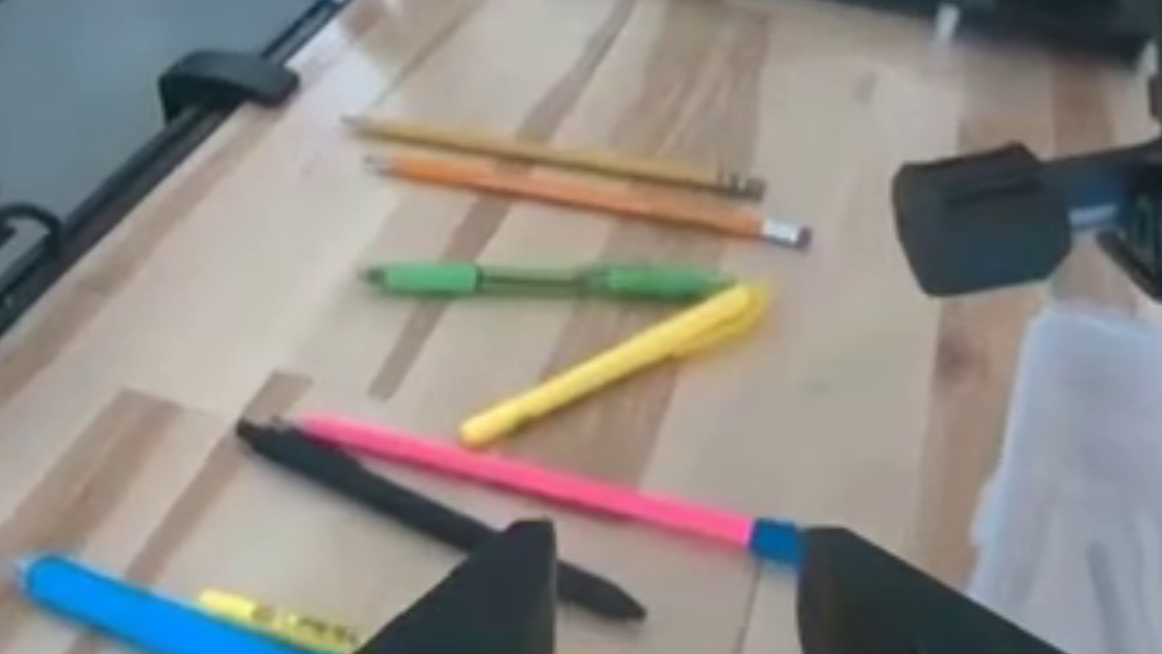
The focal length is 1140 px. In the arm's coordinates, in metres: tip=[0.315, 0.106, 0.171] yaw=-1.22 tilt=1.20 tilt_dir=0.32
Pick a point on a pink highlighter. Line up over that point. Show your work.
Pink highlighter: at (761, 536)
Spot straight below the gripper: below the image
Gap right in the image ≈ 0.060 m
Gap up in the image ≈ 0.153 m
Image right, in the arm's axes = (cos(yaw), sin(yaw)) = (cos(-1.22), sin(-1.22)) = (0.344, -0.939)
Image up, in the arm's axes = (-sin(yaw), cos(yaw)) = (0.939, 0.344)
Move = gap right · image right + gap up · image up = 0.060 · (0.344, -0.939) + 0.153 · (0.939, 0.344) = (0.164, -0.004) m
New position = tip + move = (0.315, 0.106) + (0.164, -0.004) = (0.479, 0.102) m
Length of the move = √(0.164² + (-0.004)²) = 0.164 m
Lined up before moving (within 0.02 m)? 0.164 ≥ 0.02, so no
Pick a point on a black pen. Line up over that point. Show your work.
Black pen: at (278, 445)
Spot straight below the gripper: below the image
Gap right in the image ≈ -0.091 m
Gap up in the image ≈ 0.185 m
Image right, in the arm's axes = (cos(yaw), sin(yaw)) = (cos(-1.22), sin(-1.22)) = (0.344, -0.939)
Image up, in the arm's axes = (-sin(yaw), cos(yaw)) = (0.939, 0.344)
Move = gap right · image right + gap up · image up = -0.091 · (0.344, -0.939) + 0.185 · (0.939, 0.344) = (0.142, 0.149) m
New position = tip + move = (0.315, 0.106) + (0.142, 0.149) = (0.457, 0.255) m
Length of the move = √(0.142² + 0.149²) = 0.206 m
Lined up before moving (within 0.02 m)? 0.206 ≥ 0.02, so no
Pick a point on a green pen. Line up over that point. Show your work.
Green pen: at (652, 281)
Spot straight below the gripper: below the image
Gap right in the image ≈ 0.032 m
Gap up in the image ≈ 0.275 m
Image right, in the arm's axes = (cos(yaw), sin(yaw)) = (cos(-1.22), sin(-1.22)) = (0.344, -0.939)
Image up, in the arm's axes = (-sin(yaw), cos(yaw)) = (0.939, 0.344)
Move = gap right · image right + gap up · image up = 0.032 · (0.344, -0.939) + 0.275 · (0.939, 0.344) = (0.269, 0.065) m
New position = tip + move = (0.315, 0.106) + (0.269, 0.065) = (0.584, 0.171) m
Length of the move = √(0.269² + 0.065²) = 0.277 m
Lined up before moving (within 0.02 m)? 0.277 ≥ 0.02, so no
